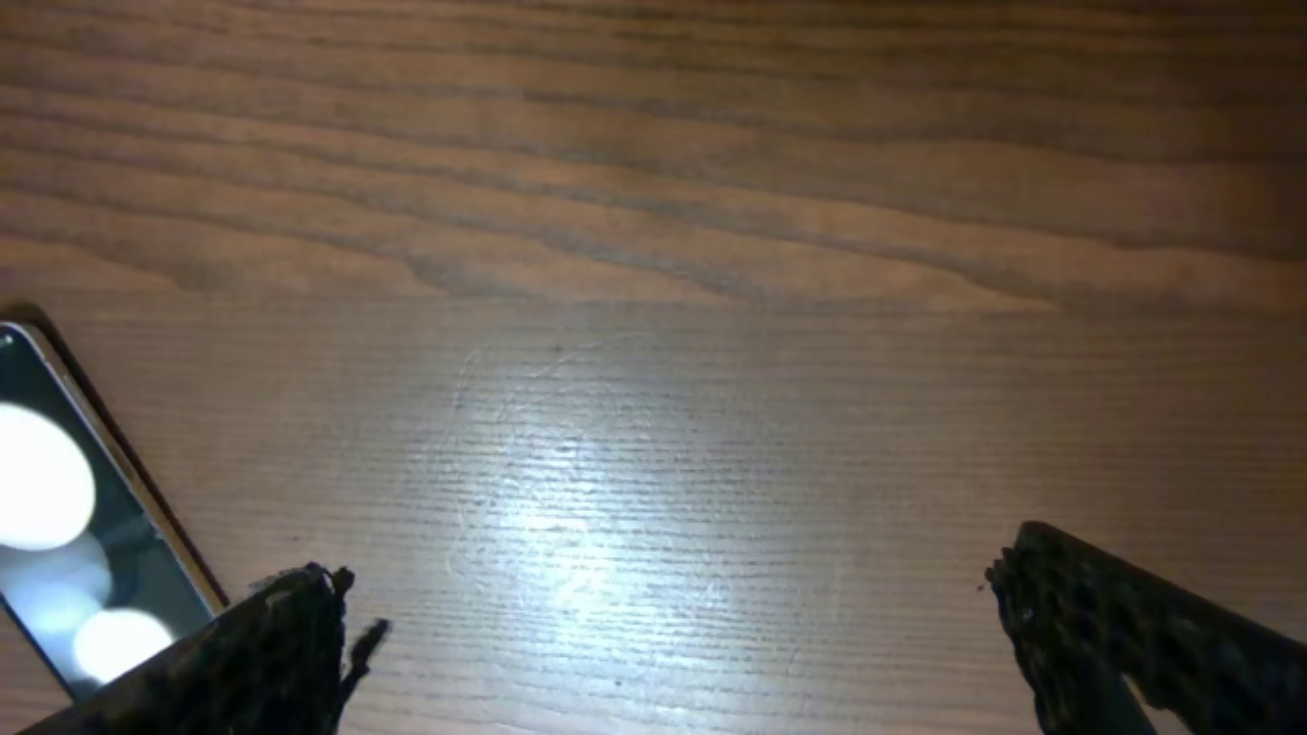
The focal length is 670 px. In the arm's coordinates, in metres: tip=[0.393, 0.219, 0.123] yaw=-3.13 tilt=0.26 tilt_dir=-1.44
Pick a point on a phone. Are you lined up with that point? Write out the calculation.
Phone: at (111, 593)
Where the gripper would land: (660, 403)
Gap right in the image: about -0.198 m
Gap up in the image: about -0.073 m
Image right, in the arm's axes = (cos(yaw), sin(yaw)) = (cos(-3.13), sin(-3.13)) = (-1.000, -0.012)
Image up, in the arm's axes = (-sin(yaw), cos(yaw)) = (0.012, -1.000)
Move = gap right * image right + gap up * image up = -0.198 * (-1.000, -0.012) + (-0.073) * (0.012, -1.000) = (0.197, 0.075) m
Goal = tip + move = (0.393, 0.219) + (0.197, 0.075) = (0.590, 0.294) m
Length of the move = sqrt(0.197^2 + 0.075^2) = 0.211 m
Lined up (within 0.02 m)? 0.211 >= 0.02, so no
